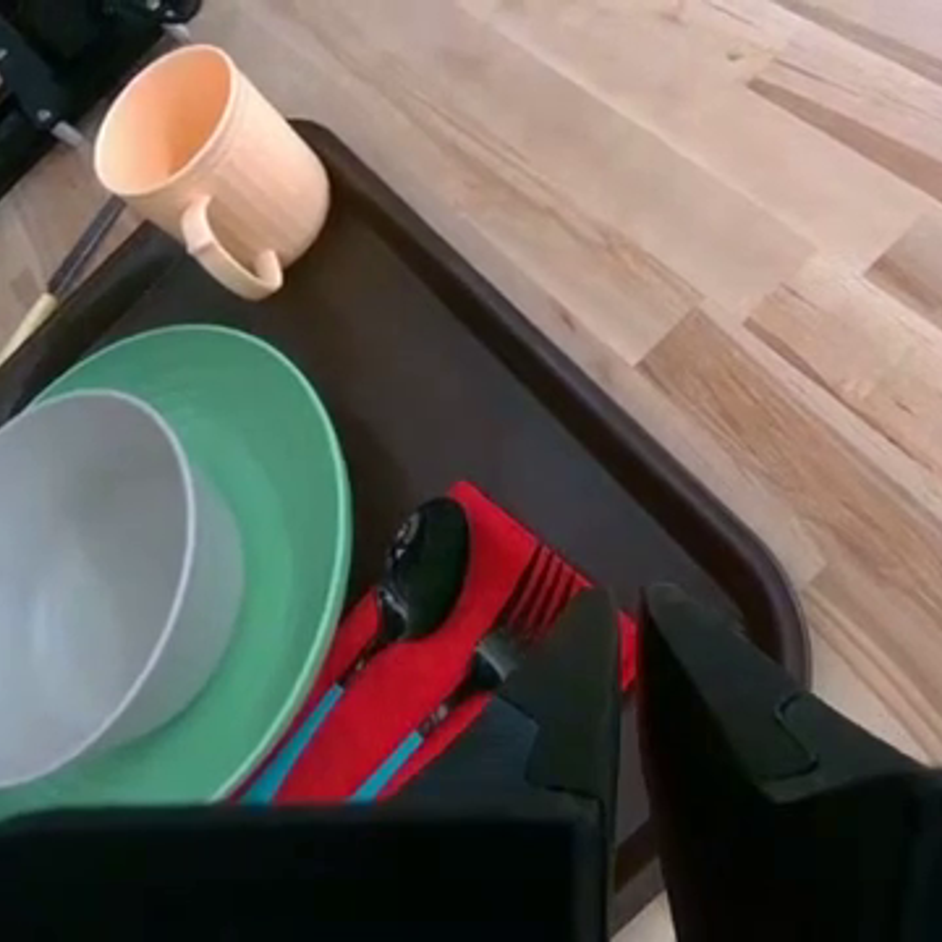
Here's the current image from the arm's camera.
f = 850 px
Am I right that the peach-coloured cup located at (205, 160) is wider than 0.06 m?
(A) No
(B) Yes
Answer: (B)
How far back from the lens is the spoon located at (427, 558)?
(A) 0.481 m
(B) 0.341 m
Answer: (B)
